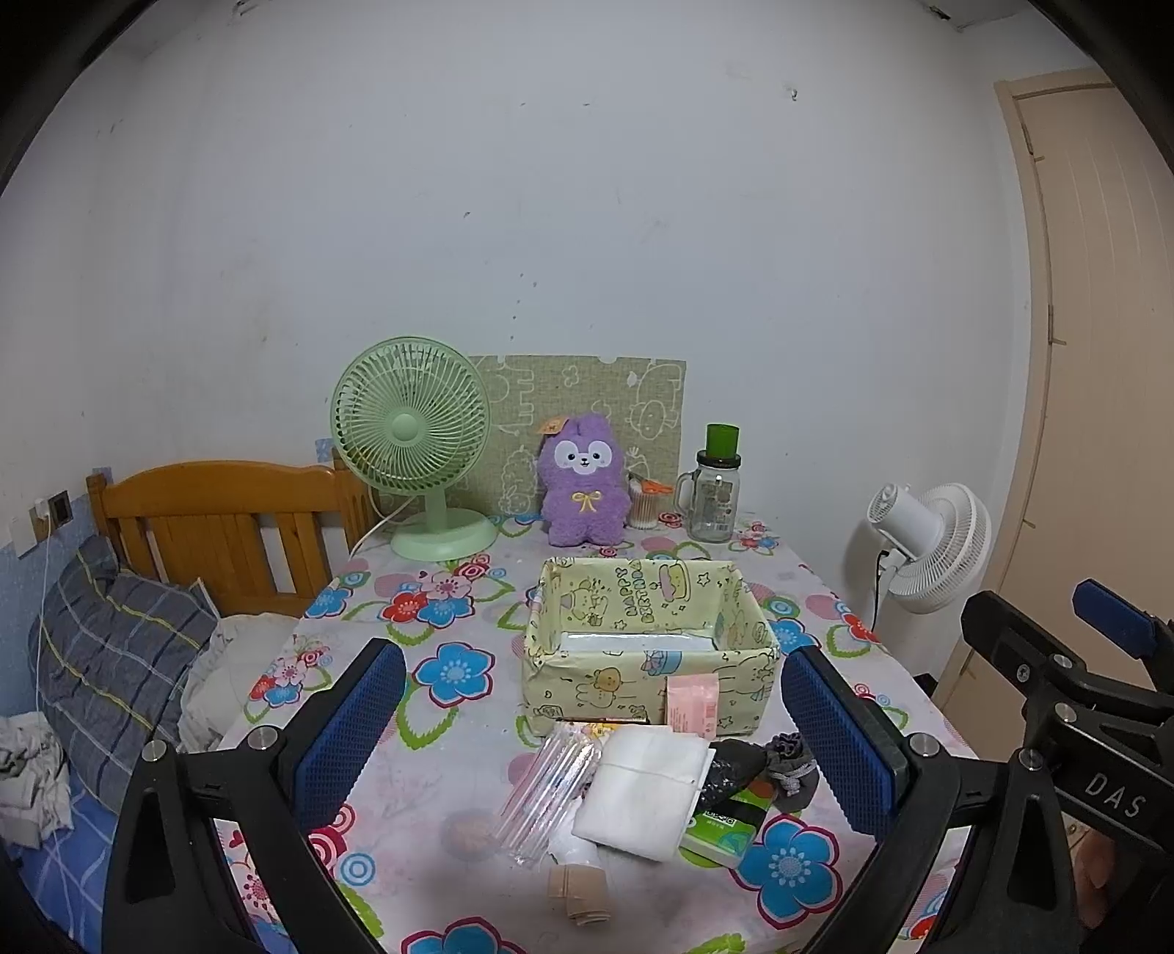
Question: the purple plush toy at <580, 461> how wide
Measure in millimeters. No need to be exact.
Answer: Somewhere near 124 mm.

